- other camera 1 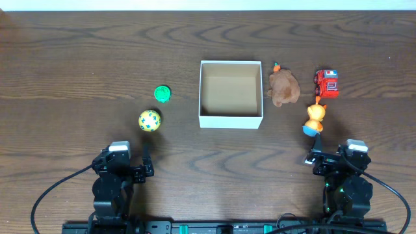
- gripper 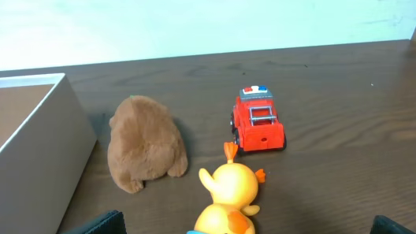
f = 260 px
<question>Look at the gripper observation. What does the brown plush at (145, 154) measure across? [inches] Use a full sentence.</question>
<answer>The brown plush at (145, 154) is approximately 3.1 inches in width.</answer>
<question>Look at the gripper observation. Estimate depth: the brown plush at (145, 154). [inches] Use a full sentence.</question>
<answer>Measured from the camera, the brown plush at (145, 154) is 10.9 inches away.</answer>
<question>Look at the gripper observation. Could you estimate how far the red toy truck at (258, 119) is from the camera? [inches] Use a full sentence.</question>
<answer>Measured from the camera, the red toy truck at (258, 119) is 12.0 inches away.</answer>
